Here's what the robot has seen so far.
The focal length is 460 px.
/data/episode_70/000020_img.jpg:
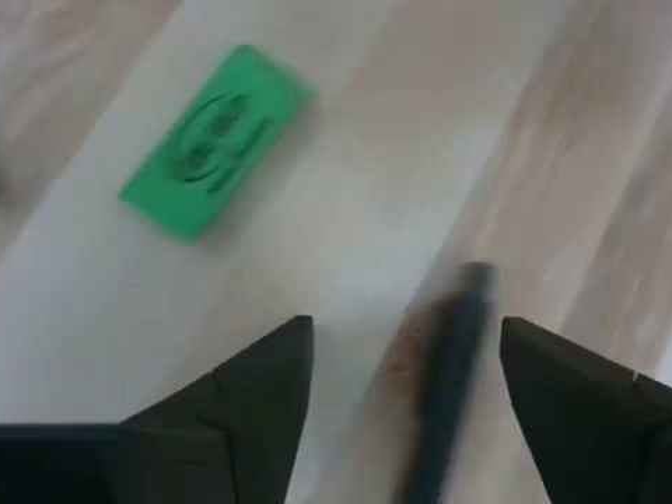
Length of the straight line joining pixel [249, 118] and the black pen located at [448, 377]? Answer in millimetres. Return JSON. {"estimate_mm": 83}
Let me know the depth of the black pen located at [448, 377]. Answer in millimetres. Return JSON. {"estimate_mm": 120}
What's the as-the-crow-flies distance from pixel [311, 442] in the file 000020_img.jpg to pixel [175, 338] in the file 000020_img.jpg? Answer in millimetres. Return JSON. {"estimate_mm": 42}
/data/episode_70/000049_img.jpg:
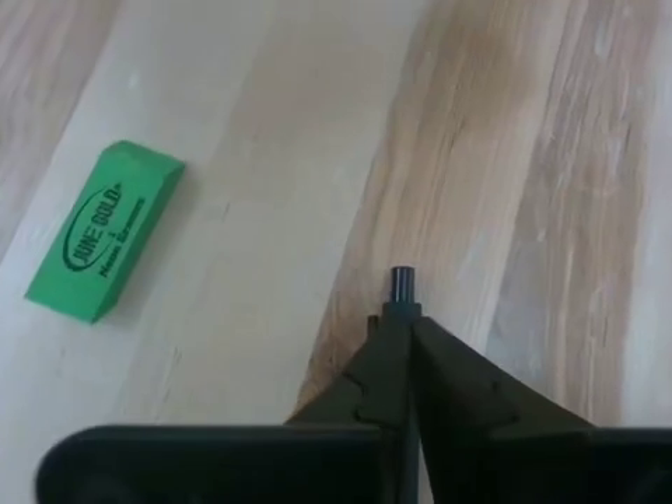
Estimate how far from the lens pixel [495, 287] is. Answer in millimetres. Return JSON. {"estimate_mm": 121}
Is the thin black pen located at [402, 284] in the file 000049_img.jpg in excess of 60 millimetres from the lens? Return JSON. {"estimate": true}
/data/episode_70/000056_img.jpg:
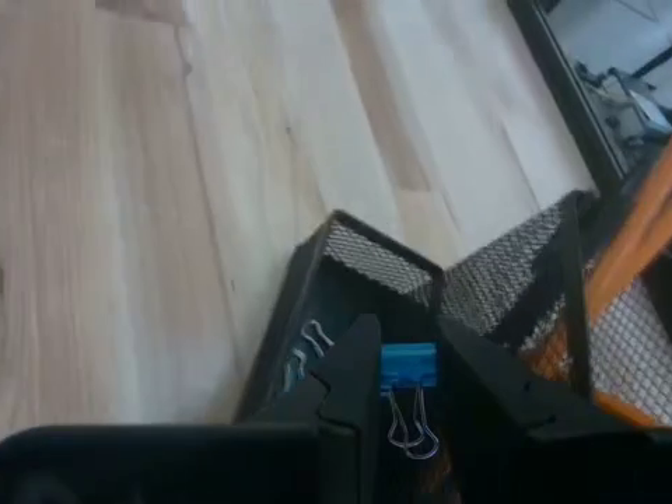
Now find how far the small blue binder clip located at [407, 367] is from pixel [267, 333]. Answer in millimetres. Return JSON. {"estimate_mm": 88}
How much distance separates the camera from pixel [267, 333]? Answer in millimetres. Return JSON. {"estimate_mm": 175}
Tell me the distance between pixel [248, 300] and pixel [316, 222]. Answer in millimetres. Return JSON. {"estimate_mm": 52}
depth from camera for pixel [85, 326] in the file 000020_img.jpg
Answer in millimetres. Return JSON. {"estimate_mm": 106}
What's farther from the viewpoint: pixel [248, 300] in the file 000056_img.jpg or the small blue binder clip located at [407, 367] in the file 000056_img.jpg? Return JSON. {"estimate": "pixel [248, 300] in the file 000056_img.jpg"}
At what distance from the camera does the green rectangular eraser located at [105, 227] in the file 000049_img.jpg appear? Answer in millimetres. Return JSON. {"estimate_mm": 123}
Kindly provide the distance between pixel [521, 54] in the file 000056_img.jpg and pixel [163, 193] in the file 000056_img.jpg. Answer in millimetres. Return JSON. {"estimate_mm": 357}
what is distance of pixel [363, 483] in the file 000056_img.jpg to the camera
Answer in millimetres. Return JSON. {"estimate_mm": 68}
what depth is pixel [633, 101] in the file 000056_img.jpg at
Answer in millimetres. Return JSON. {"estimate_mm": 2656}
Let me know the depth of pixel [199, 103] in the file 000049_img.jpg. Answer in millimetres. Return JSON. {"estimate_mm": 136}
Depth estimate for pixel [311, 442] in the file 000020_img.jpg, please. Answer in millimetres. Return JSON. {"estimate_mm": 113}
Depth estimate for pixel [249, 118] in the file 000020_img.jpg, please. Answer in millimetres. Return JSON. {"estimate_mm": 109}
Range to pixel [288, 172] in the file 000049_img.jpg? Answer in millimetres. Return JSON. {"estimate_mm": 130}
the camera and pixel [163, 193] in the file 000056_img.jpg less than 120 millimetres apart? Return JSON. {"estimate": false}
